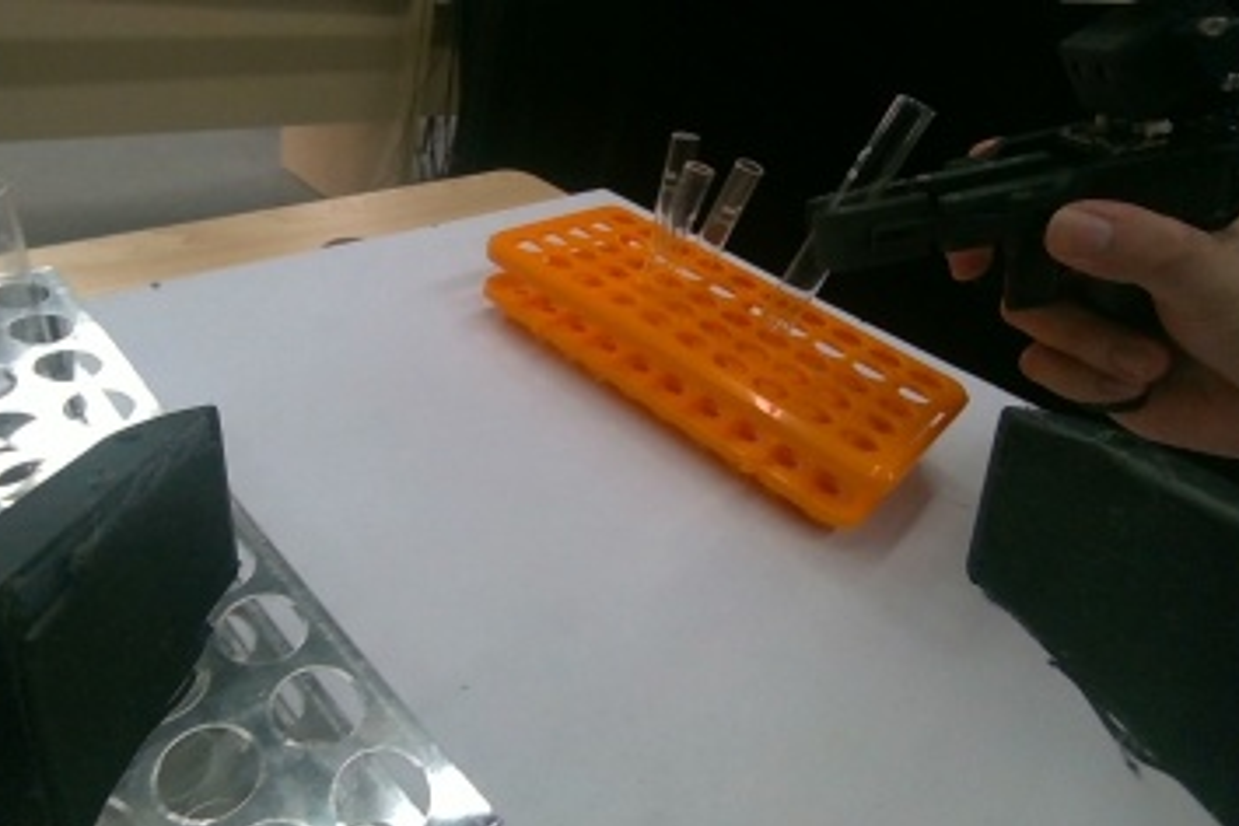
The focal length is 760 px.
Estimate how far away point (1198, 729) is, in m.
0.066
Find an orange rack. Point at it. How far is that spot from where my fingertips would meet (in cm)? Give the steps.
Where the fingertips would meet: at (588, 433), depth ≈ 11.2 cm
Orange rack: at (782, 386), depth ≈ 35.6 cm
Forward = object depth − fingertip depth = 35.6 − 11.2 = 24.4 cm
Right of the fingertips ≈ 11.2 cm
Down from the fingertips ≈ -1.7 cm
Total distance = √(forward² + right² + down²) = √(24.4² + 11.2² + (-1.7)²) = 26.9 cm
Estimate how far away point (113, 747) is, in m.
0.069
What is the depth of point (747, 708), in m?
0.268
